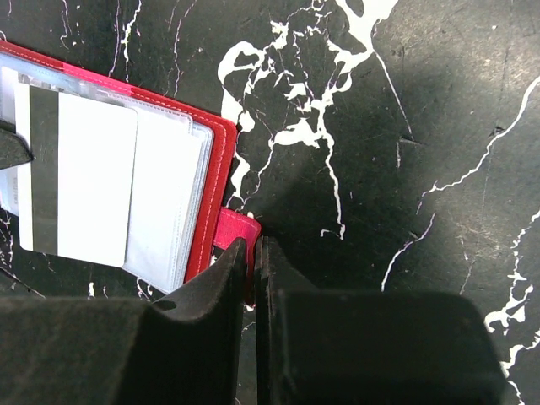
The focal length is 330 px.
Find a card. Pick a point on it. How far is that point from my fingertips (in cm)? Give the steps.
Where the fingertips would meet: pixel (252, 243), depth ~ 14.9 cm
Card: pixel (76, 185), depth ~ 16.7 cm
Ahead = object depth - fingertip depth = 16.7 - 14.9 = 1.8 cm
Right of the fingertips ~ -9.0 cm
Down from the fingertips ~ -2.7 cm
Straight-line distance = sqrt(ahead**2 + right**2 + down**2) = sqrt(1.8**2 + (-9.0)**2 + (-2.7)**2) = 9.6 cm
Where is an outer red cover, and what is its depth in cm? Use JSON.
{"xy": [224, 128], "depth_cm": 14.3}
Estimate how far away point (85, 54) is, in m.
0.163
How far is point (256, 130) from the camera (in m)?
0.141
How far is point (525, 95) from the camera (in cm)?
10.4
